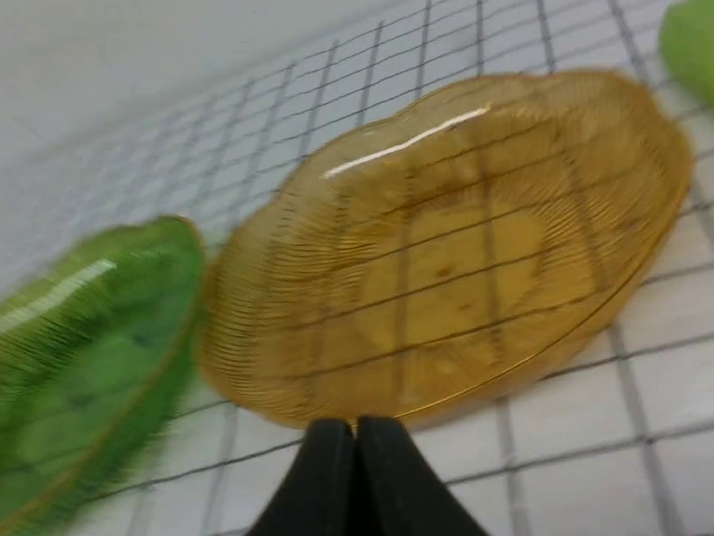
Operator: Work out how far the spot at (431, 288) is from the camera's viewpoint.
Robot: About 39.0 cm
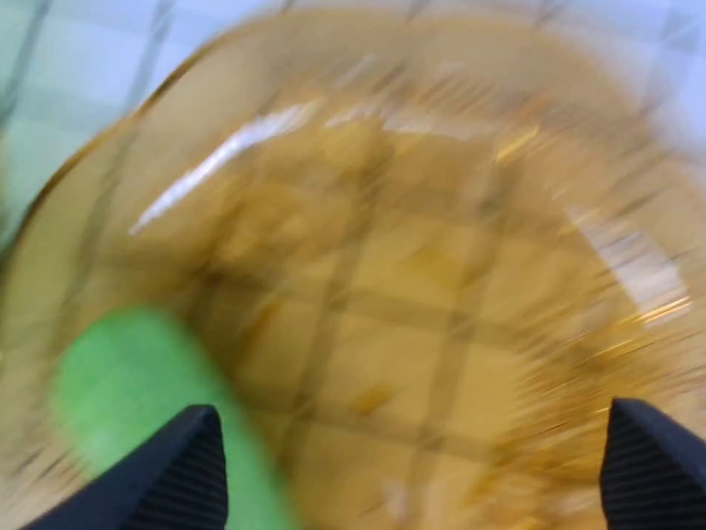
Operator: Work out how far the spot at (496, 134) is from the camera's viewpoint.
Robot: About 24.7 cm
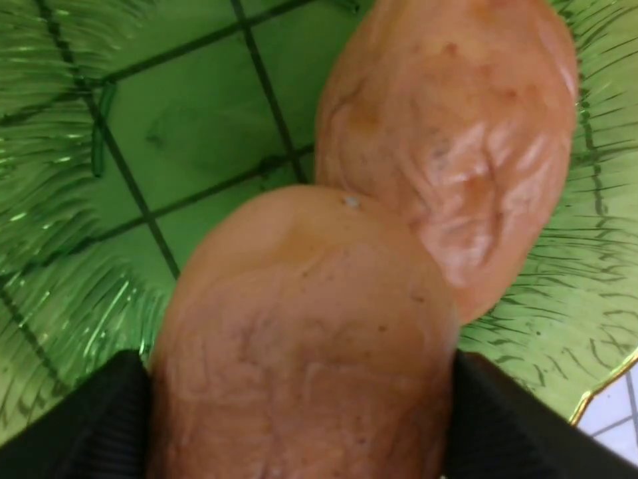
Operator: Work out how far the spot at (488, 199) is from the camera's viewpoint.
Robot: About 14.1 cm
